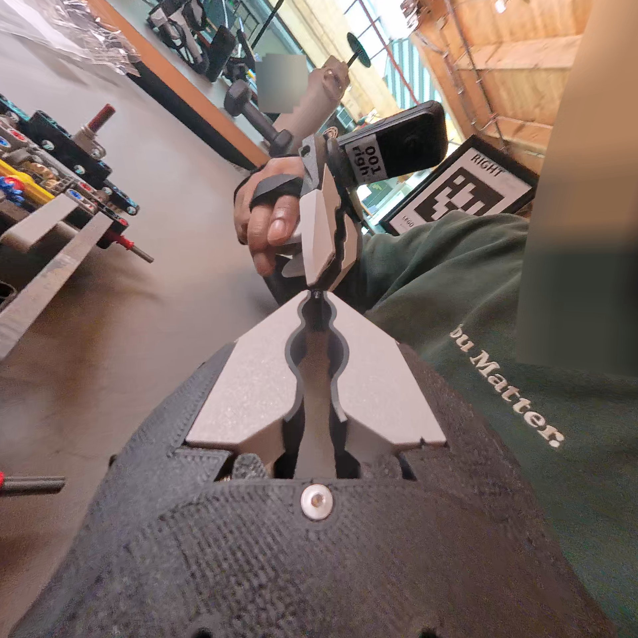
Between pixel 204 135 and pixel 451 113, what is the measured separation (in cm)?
549.5

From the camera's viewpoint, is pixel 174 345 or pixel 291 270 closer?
pixel 174 345

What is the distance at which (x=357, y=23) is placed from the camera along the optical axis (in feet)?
14.374

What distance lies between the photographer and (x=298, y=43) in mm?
4484

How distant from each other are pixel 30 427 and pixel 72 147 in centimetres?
15.8

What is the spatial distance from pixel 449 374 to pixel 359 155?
0.220 metres

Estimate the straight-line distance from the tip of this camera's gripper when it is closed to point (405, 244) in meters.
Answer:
0.307

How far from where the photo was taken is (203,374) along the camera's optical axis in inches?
3.26

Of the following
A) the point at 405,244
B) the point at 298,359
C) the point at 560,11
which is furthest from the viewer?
the point at 560,11

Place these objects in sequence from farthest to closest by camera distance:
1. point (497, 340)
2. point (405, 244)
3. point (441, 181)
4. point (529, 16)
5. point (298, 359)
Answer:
1. point (529, 16)
2. point (441, 181)
3. point (405, 244)
4. point (497, 340)
5. point (298, 359)

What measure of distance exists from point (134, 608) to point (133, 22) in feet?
2.450

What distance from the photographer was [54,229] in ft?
0.424

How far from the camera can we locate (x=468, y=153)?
0.683 meters

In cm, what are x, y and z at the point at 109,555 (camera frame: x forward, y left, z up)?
(4.6, 3.6, -4.1)

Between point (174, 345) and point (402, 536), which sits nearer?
point (402, 536)

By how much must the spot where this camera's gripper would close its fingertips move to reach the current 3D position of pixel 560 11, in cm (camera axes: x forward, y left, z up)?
(264.7, -252.8, 320.6)

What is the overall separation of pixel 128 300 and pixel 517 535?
8.59 inches

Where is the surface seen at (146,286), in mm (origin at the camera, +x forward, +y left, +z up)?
(200, 129, 24)

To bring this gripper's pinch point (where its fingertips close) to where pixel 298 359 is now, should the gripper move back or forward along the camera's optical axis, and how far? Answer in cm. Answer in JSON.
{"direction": "back", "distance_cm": 4.6}

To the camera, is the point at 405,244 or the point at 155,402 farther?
the point at 405,244

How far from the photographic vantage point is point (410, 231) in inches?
16.37

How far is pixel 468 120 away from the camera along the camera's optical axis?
4.697 metres

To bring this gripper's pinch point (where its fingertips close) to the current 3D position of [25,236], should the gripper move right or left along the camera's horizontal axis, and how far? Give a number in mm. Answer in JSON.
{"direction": "left", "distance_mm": 122}

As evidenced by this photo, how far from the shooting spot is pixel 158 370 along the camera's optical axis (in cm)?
16.5

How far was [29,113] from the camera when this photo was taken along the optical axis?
228mm

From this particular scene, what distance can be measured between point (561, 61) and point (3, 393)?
4844 millimetres

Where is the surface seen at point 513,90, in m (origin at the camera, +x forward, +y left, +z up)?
(3.838, -2.785, 3.276)
